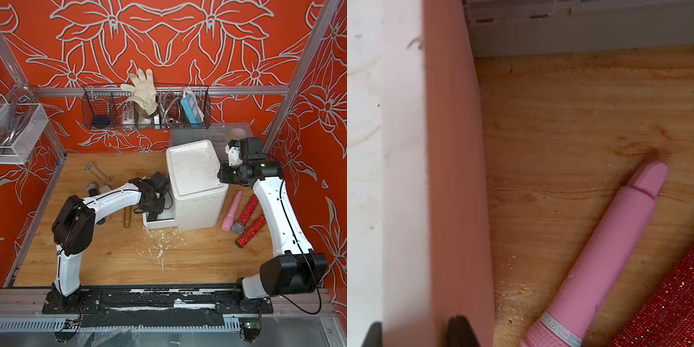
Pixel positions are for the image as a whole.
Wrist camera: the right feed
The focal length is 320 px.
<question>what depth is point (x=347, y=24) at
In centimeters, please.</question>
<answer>12 cm</answer>
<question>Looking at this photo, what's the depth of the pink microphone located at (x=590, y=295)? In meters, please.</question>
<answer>0.32 m</answer>
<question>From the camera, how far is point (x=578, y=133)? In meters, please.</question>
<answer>0.37 m</answer>
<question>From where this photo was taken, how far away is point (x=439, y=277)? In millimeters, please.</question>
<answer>86 mm</answer>
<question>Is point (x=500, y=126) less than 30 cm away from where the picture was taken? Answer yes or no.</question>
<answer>No</answer>
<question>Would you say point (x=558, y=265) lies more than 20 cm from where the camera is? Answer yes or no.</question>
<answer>Yes</answer>
